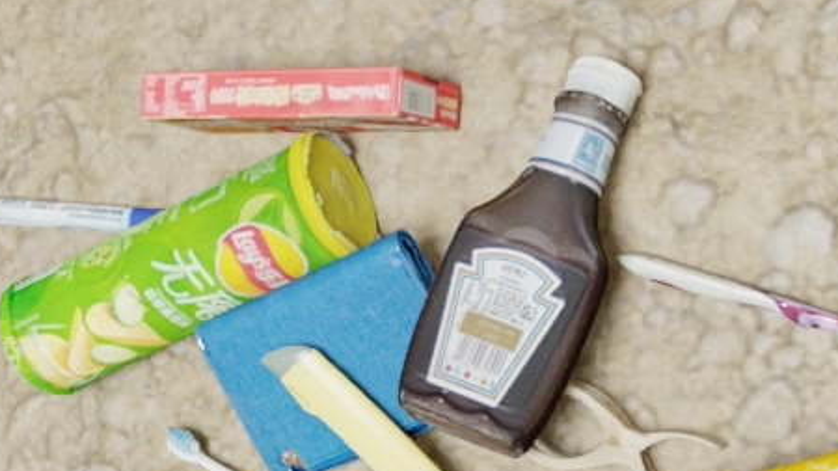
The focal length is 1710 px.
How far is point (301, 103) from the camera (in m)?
0.879
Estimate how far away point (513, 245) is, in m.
0.810
